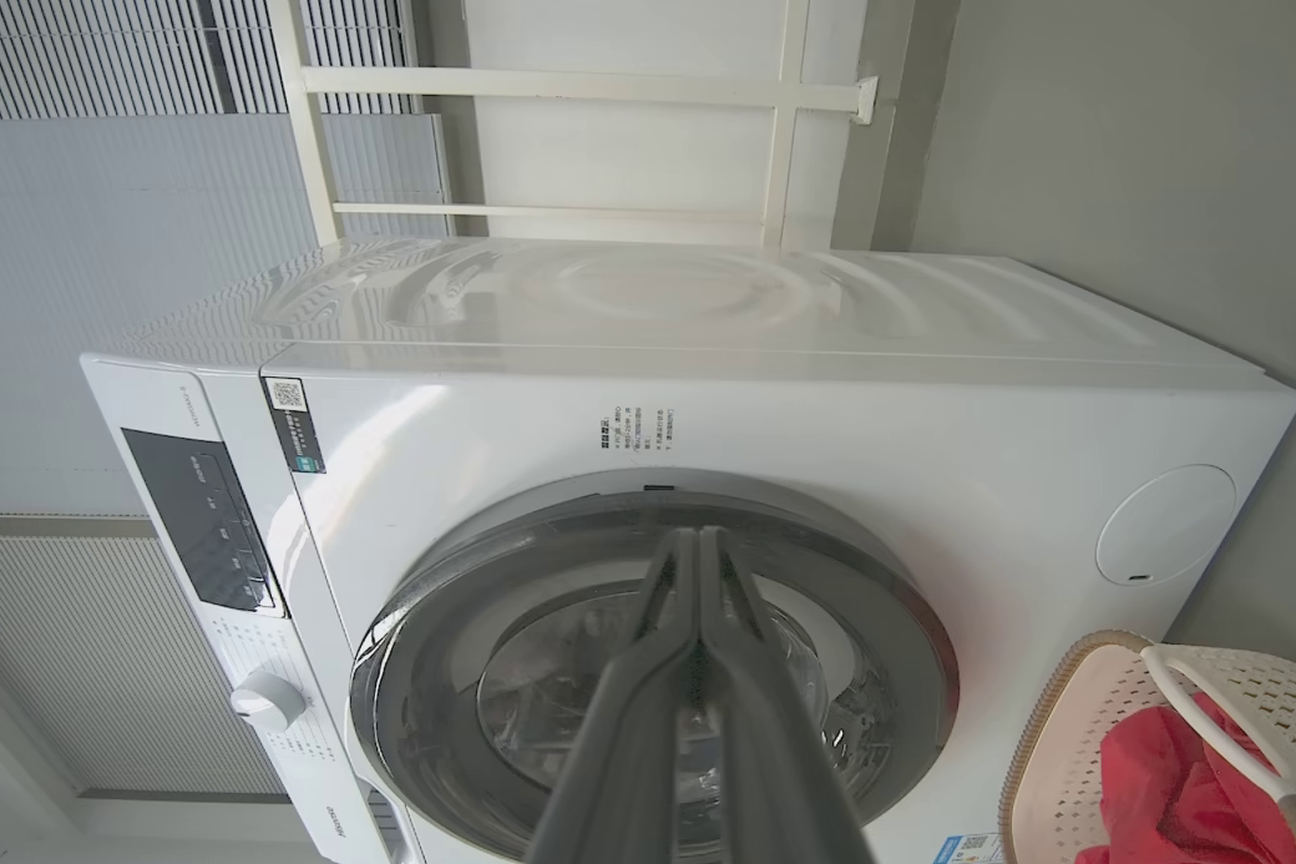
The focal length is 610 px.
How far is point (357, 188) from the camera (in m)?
1.016
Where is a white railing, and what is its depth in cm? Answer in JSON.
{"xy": [783, 95], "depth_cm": 95.9}
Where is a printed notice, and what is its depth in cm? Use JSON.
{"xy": [638, 425], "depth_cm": 36.4}
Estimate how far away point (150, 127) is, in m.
0.951
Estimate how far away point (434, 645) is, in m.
0.403
